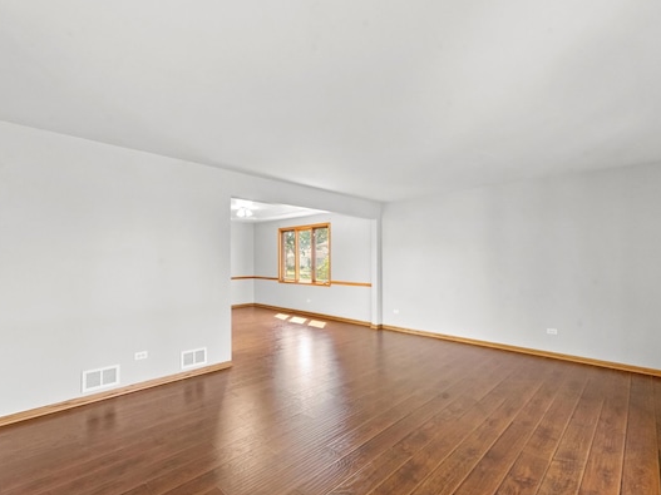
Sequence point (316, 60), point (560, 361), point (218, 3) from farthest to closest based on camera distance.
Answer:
point (560, 361) > point (316, 60) > point (218, 3)

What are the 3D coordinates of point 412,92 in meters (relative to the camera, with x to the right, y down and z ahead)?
(0.54, -1.03, 2.26)

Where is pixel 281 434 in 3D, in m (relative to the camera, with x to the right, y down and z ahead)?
(-0.38, 1.43, 2.52)

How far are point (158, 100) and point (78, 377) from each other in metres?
2.59

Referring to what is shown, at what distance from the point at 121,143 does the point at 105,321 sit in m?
1.75

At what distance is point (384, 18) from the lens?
1.57 m

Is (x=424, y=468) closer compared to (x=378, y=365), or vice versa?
(x=424, y=468)

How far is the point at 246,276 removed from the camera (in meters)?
9.53

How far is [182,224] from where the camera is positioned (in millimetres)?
3801

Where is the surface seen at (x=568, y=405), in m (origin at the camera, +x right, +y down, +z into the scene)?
(2.19, 1.46, 3.11)

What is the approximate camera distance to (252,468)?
209cm

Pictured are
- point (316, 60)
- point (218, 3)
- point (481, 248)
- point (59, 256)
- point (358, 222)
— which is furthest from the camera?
point (358, 222)

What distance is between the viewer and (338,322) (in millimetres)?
7114

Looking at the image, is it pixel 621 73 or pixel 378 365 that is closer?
pixel 621 73

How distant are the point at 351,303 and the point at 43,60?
605cm

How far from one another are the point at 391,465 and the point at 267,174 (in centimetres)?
346

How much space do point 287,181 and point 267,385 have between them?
2682mm

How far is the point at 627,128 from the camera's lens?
3.01m

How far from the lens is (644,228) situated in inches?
160

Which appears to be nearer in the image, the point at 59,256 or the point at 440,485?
the point at 440,485

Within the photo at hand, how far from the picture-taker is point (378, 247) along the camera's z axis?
6.52m

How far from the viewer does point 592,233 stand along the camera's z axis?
4.38m

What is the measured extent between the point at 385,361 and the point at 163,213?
3264mm
